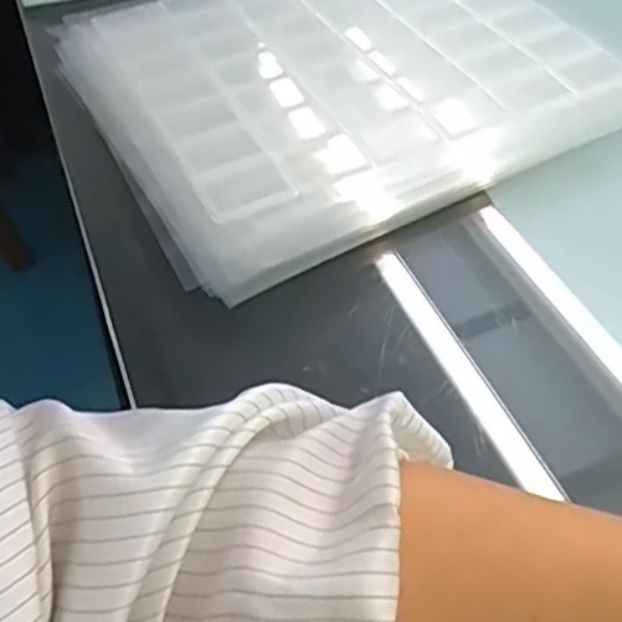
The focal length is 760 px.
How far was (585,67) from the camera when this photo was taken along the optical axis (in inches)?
16.62

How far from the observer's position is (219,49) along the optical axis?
1.459 feet

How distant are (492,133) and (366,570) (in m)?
0.276

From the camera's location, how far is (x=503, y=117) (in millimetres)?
400

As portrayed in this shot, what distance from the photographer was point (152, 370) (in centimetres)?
33.1

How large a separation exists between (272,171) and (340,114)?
0.057m

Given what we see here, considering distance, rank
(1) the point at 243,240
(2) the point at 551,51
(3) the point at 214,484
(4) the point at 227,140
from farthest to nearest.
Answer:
(2) the point at 551,51
(4) the point at 227,140
(1) the point at 243,240
(3) the point at 214,484

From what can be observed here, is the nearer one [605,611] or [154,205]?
[605,611]

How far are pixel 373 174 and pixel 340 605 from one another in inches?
9.25

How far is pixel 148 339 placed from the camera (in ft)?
1.106

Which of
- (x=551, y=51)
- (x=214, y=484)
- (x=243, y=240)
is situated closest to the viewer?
(x=214, y=484)

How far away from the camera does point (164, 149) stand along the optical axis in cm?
38.1

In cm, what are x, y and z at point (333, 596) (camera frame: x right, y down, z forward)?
(0.5, 6.6, 17.8)

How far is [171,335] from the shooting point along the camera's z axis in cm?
34.0

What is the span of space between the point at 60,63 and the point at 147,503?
34.7 cm

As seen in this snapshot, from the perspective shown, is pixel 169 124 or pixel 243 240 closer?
pixel 243 240

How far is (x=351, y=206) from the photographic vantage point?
1.171 ft

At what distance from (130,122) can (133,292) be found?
109 millimetres

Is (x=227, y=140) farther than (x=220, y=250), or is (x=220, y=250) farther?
(x=227, y=140)

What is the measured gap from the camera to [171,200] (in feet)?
1.199

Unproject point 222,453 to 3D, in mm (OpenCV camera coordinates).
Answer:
(-23, 38, 206)

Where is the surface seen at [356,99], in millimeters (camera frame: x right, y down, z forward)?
(25, -113, 404)

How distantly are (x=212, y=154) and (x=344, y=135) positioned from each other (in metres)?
0.066
